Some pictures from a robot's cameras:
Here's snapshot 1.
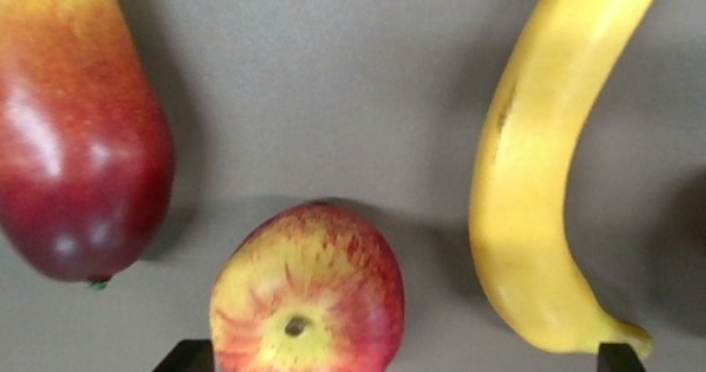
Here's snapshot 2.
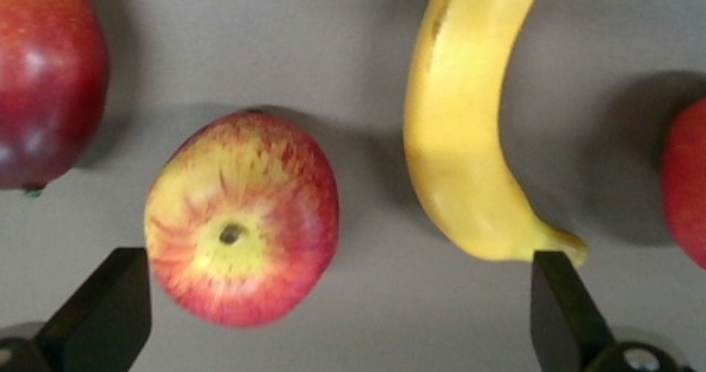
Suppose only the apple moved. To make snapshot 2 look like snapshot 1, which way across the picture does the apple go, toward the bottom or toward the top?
toward the bottom
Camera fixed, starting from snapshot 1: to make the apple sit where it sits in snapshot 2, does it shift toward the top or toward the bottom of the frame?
toward the top
